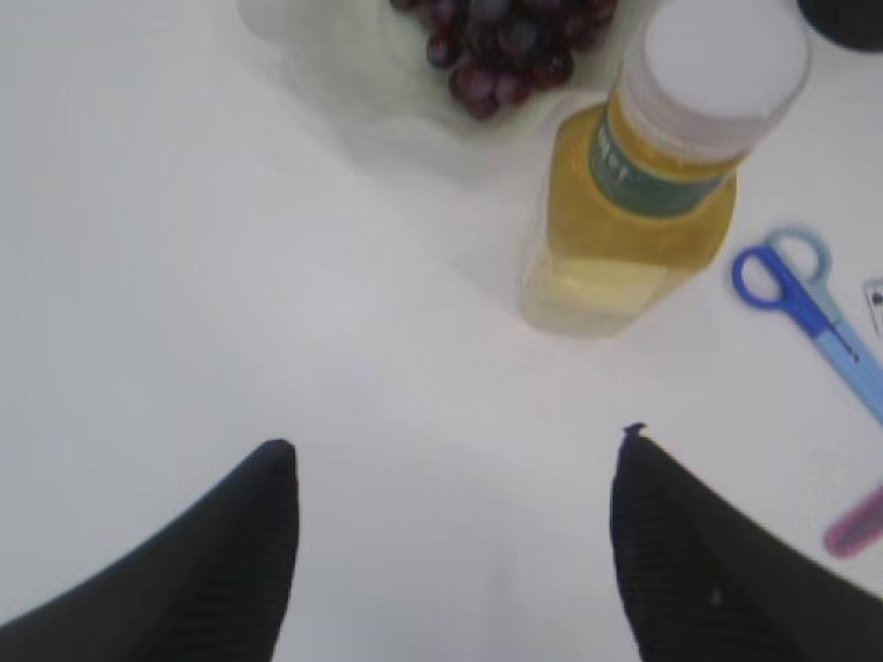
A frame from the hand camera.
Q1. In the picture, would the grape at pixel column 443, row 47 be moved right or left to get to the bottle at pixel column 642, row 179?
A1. right

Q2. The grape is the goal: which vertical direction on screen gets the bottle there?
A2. up

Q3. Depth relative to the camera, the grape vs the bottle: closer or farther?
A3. farther

